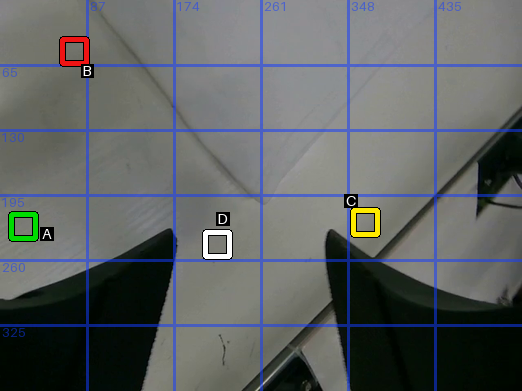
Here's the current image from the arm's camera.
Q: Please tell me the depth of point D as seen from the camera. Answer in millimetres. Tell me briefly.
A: 270mm or so.
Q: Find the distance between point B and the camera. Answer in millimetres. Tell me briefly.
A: The camera is 178mm from point B.
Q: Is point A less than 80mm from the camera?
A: No.
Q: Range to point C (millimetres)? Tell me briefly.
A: It's 385mm away.
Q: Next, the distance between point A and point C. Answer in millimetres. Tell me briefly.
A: ~332mm
